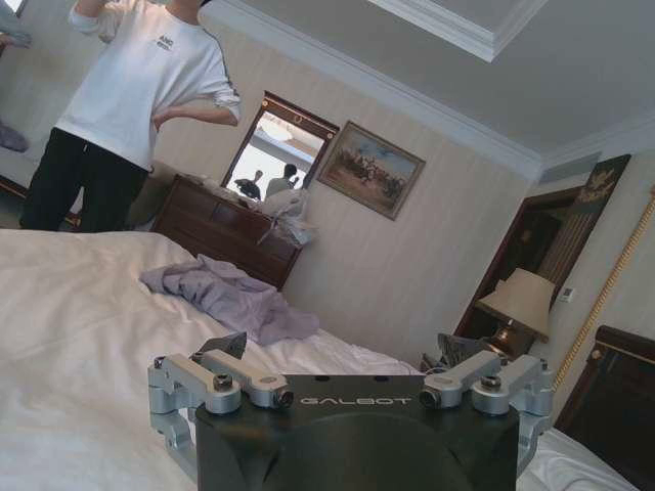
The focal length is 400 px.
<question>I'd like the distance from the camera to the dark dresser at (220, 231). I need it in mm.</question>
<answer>3165 millimetres</answer>
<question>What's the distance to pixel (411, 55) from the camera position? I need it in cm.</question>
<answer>303.7 centimetres</answer>
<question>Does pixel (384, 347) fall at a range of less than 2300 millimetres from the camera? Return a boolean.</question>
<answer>false</answer>
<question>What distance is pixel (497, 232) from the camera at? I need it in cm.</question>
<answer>360.6 centimetres</answer>
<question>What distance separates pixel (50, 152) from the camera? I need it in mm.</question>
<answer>1478 millimetres</answer>
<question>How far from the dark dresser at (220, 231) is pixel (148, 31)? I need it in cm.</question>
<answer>180.9 centimetres</answer>
